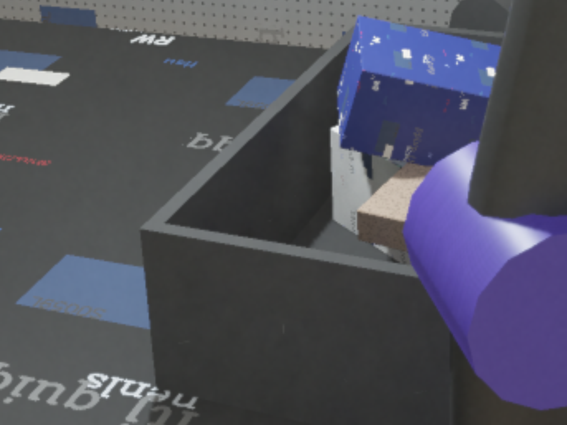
please estimate depth for the point at (390, 12)
Use millimetres. Format: JSON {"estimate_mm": 1427}
I'd like the distance from the camera to the point at (410, 285). Use millimetres. Format: JSON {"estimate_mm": 755}
From the camera's point of view, is the point at (343, 369) or the point at (480, 0) farther away? Format: JSON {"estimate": "point at (480, 0)"}
how far past the point at (372, 288) is the point at (400, 32), depth-wise
Use millimetres. Format: JSON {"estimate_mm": 166}
For this image, is the point at (43, 229) less than 600 mm away from the camera? Format: JSON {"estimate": false}
How much is the distance from the point at (343, 369) to the point at (480, 0)? Use millimetres. Format: JSON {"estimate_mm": 442}
Measure the point at (410, 285) to the point at (372, 288), straight line. Use millimetres. Format: JSON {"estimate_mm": 24}
